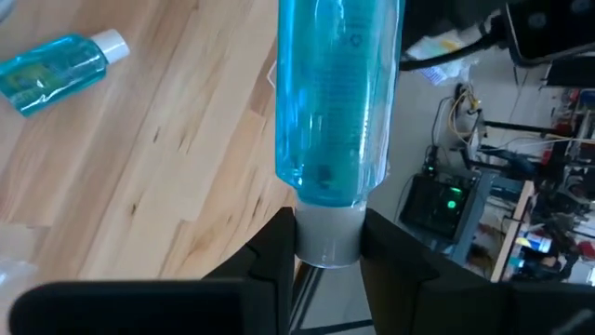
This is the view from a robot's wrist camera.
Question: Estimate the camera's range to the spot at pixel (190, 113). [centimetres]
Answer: It's roughly 31.8 centimetres from the lens.

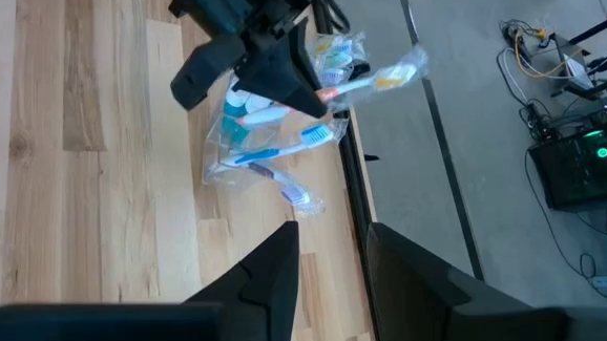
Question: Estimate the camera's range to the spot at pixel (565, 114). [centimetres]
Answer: It's roughly 280.9 centimetres from the lens.

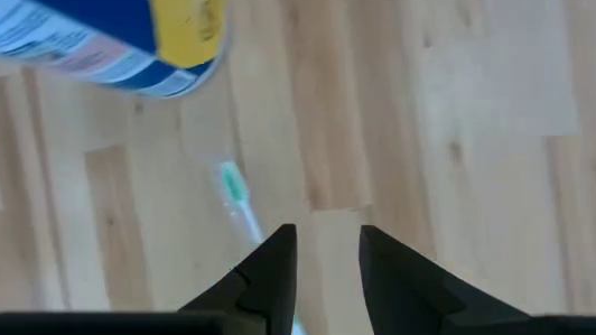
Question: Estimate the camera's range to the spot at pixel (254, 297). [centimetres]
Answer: It's roughly 6.3 centimetres from the lens.

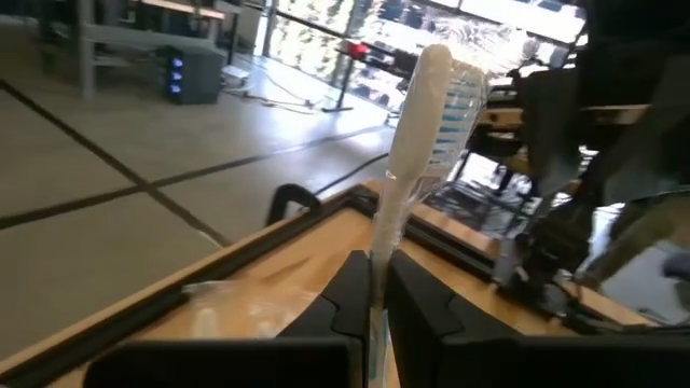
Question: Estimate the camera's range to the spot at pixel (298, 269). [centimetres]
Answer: It's roughly 50.4 centimetres from the lens.

